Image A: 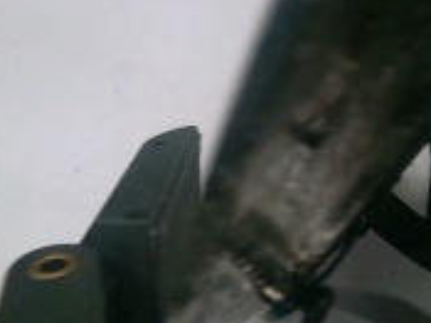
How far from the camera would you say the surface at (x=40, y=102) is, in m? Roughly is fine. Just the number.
0.22
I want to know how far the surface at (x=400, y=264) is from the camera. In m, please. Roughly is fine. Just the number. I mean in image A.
0.15
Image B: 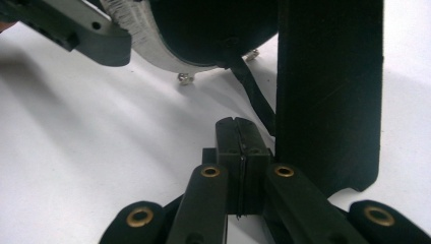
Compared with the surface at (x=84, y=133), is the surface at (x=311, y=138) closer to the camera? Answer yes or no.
yes
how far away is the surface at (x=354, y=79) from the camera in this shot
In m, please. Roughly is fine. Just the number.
0.10
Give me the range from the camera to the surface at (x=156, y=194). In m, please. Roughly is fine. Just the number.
0.11
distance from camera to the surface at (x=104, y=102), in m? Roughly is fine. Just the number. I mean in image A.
0.22
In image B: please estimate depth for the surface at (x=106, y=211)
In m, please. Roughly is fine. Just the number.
0.11
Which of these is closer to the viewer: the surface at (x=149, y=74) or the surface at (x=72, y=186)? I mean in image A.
surface at (x=72, y=186)
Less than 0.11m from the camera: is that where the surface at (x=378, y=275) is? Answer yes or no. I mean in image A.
no
